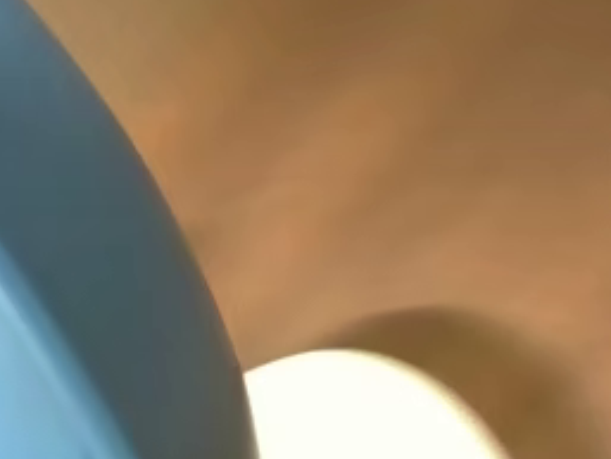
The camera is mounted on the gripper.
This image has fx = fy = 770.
Q1. How much is the distance from the point at x=471, y=376 to the point at x=115, y=369, in meters?
A1. Roughly 0.334 m.

Q2. How far back from the lens is the point at x=115, y=369, in meters?
A2. Looks like 0.061 m.

Q3. Which one is more distant from the lens: the point at x=72, y=310 or the point at x=471, y=376?
A3. The point at x=471, y=376 is further away.

Q4. Estimate how far from the lens the point at x=139, y=360 is. Answer in meters.
A4. Its depth is about 0.065 m.

Q5. what depth is the point at x=514, y=129 at
Answer in meters.
A5. The depth is 0.387 m.

Q6. Looking at this photo, what's the depth of the point at x=269, y=357, in meters?
A6. Depth: 0.445 m.

